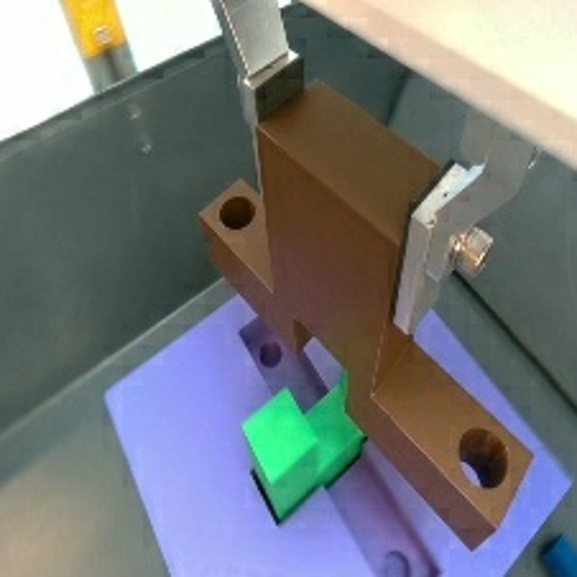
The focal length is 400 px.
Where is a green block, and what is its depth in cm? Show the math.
Location: (282, 442)
Opposite edges: (262, 408), (305, 495)
Apparent size = sqrt((305 - 262)**2 + (495 - 408)**2) = 97 px
Actual size ~ 5.6 cm
Depth = focal length * actual size / apparent size = 400 * 5.6 / 97 = 23.1 cm
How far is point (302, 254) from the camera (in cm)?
15.1
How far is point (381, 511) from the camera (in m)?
0.27
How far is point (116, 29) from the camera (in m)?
0.30
